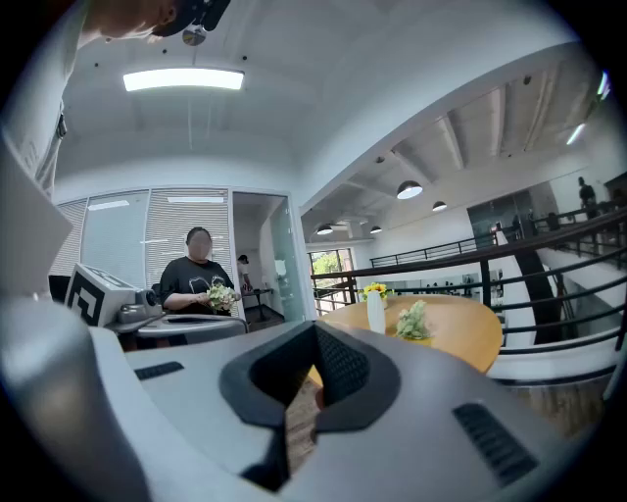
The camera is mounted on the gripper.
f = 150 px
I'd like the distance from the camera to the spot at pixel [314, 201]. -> Approximately 2.30 meters
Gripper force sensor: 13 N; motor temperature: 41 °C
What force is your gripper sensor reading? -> 13 N
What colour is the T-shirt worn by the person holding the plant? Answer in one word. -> Black
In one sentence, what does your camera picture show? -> It shows a wide-angle view past a gripper of a person holding flowers or greenery near a wooden table in a bright room with railings.
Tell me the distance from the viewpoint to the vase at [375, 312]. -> Approximately 0.55 meters
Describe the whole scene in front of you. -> I'm in a bright indoor space with white walls, ceiling lights and dark railings overlooking an open area. A person in a dark T-shirt stands on the left holding a bunch of flowers or greenery, near windows with blinds. To the right is a rounded wooden table with a white vase and some plants on it, and a grey and black gripper fills the foreground.
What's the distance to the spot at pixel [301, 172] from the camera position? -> Approximately 2.38 meters
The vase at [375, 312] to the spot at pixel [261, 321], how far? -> Approximately 3.42 meters
